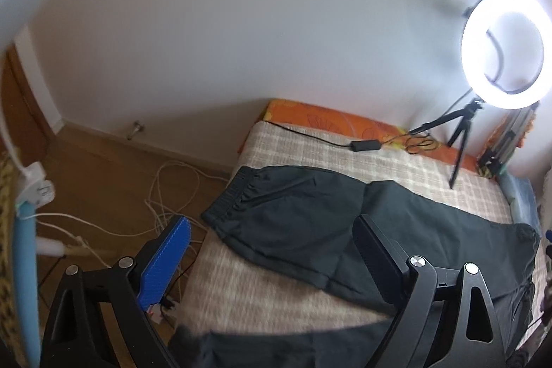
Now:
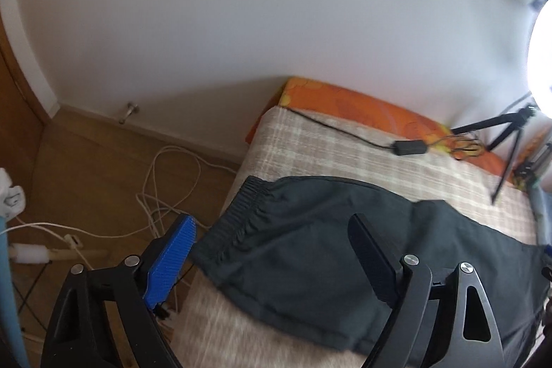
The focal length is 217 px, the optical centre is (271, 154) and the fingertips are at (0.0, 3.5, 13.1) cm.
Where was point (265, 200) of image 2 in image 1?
[254, 179]
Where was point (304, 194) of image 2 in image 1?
[281, 176]
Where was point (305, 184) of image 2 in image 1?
[282, 170]
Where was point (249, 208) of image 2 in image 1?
[244, 185]
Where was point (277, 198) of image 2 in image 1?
[262, 178]
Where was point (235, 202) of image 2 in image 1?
[234, 180]
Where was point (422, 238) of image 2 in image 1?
[374, 206]
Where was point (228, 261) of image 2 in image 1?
[230, 219]
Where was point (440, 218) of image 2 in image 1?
[390, 193]
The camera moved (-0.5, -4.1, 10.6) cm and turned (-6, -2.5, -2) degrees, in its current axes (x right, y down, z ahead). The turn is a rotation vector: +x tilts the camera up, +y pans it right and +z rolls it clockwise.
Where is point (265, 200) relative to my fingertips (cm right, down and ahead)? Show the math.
In image 1: (254, 179)
Lens distortion: small
Without the rotation = (254, 179) rotated by (6, 2.5, 2) degrees = (263, 156)
Disparity in y = 156 − 200 = -44 px
Pixels from centre = 156 − 154 = 2 px
Depth = (focal length × move down − pixels from centre × move ahead) / disparity = (217 × (-4.1) − 2 × 10.6) / (-44) = (-889.7 − 21.2) / (-44) = -910.9 / (-44) = 20.7 cm
Right of the camera = (x − centre x) × depth / focal length = (265 − 271) × 20.7 / 217 = -0.6 cm
Down from the camera = (y − centre y) × depth / focal length = (200 − 154) × 20.7 / 217 = 4.4 cm
From the fingertips = (right, down, depth) − fingertips = (-0.6, 4.4, 20.7) − (0.0, 3.5, 13.1) = (-0.6, 0.9, 7.6) cm
Would closing now pinch that exact spot? no
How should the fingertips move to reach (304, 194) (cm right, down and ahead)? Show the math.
In image 1: (281, 176)
Lens distortion: small
Without the rotation = (281, 176) rotated by (6, 2.5, 2) degrees = (290, 154)
Disparity in y = 154 − 194 = -40 px
Pixels from centre = 154 − 154 = 0 px
Depth = (focal length × move down − pixels from centre × move ahead) / disparity = (217 × (-4.1) − 0 × 10.6) / (-40) = (-889.7 − 0) / (-40) = -889.7 / (-40) = 22.2 cm
Right of the camera = (x − centre x) × depth / focal length = (304 − 271) × 22.2 / 217 = 3.4 cm
Down from the camera = (y − centre y) × depth / focal length = (194 − 154) × 22.2 / 217 = 4.1 cm
From the fingertips = (right, down, depth) − fingertips = (3.4, 4.1, 22.2) − (0.0, 3.5, 13.1) = (3.4, 0.6, 9.1) cm
Would closing now pinch that exact spot? no
